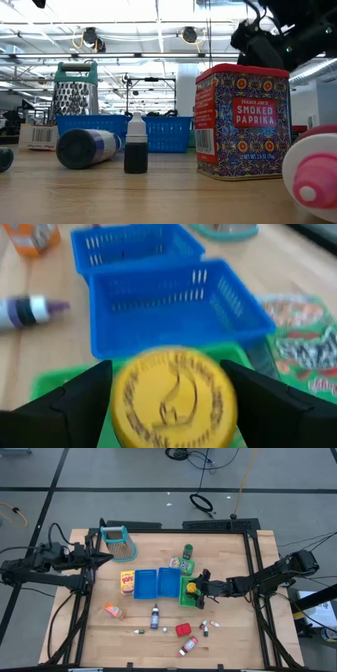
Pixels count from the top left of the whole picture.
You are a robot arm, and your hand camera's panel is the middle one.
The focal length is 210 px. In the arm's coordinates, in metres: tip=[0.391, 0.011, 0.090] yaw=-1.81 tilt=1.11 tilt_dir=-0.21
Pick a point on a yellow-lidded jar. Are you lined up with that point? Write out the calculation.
Yellow-lidded jar: pixel (173, 397)
Going straight down, the gripper lands at: (162, 428)
Offset right in the picture ~ 0.000 m
Offset up in the picture ~ -0.029 m (as if seen from straight overhead; perspective puts the point's pixel above the landing spot)
Picture right, in the arm's axes = (cos(yaw), sin(yaw)) = (cos(-1.81), sin(-1.81)) = (-0.237, -0.972)
Picture up, in the arm's axes = (-sin(yaw), cos(yaw)) = (0.972, -0.237)
Move = offset right * picture right + offset up * picture up = 0.000 * (-0.237, -0.972) + (-0.029) * (0.972, -0.237) = (-0.028, 0.007) m
New position = tip + move = (0.391, 0.011) + (-0.028, 0.007) = (0.363, 0.018) m
Distance to move = sqrt((-0.028)**2 + 0.007**2) = 0.029 m
Lined up (within 0.02 m)? 0.029 >= 0.02, so no
